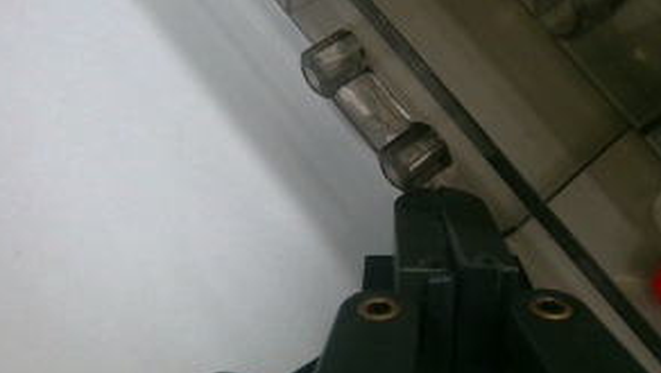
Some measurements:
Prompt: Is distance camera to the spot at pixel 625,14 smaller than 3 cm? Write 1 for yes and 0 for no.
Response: 0

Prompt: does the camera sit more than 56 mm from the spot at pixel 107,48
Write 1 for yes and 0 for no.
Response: 1

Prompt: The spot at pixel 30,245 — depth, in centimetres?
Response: 10.3 cm

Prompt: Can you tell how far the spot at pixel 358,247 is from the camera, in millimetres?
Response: 108 mm

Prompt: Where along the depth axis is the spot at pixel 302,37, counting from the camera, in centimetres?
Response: 12.4 cm

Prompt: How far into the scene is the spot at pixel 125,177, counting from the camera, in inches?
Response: 4.3 in

